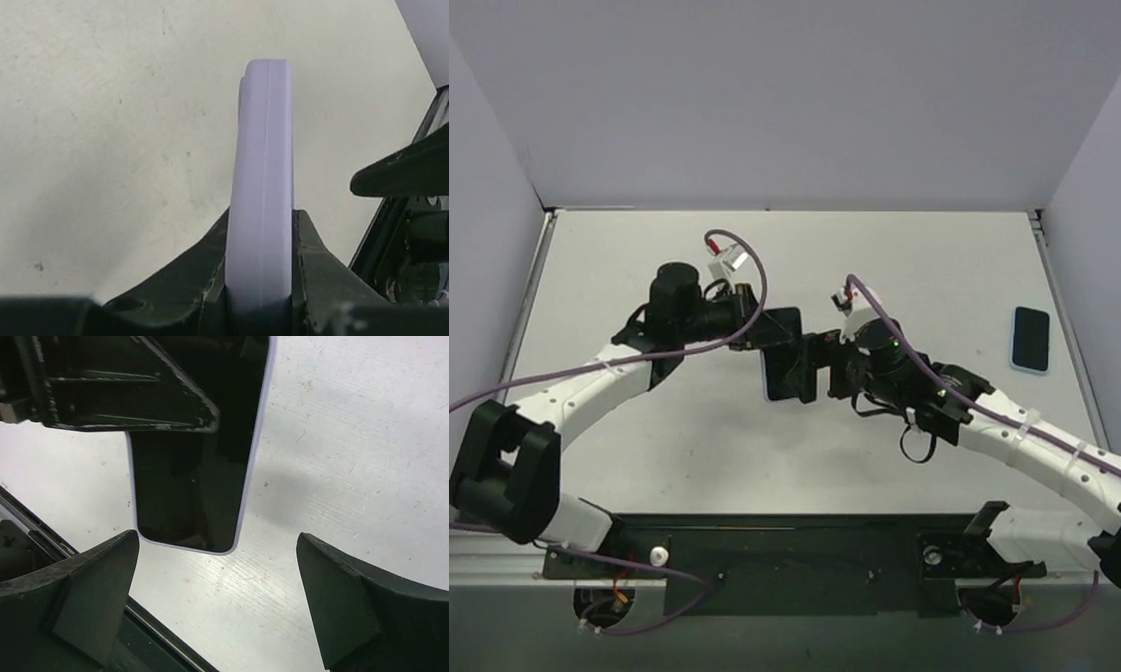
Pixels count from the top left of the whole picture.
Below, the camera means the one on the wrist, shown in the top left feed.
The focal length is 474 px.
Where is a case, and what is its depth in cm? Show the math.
Pixel: (263, 217)
Endpoints: (226, 252), (292, 251)
Apparent size = sqrt((292 - 226)**2 + (252 - 251)**2) = 66 px
Real size ~ 1.3 cm
Depth = focal length * real size / apparent size = 474 * 1.3 / 66 = 9.3 cm
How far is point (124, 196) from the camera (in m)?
0.32
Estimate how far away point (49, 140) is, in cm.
28.7
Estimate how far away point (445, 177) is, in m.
0.23
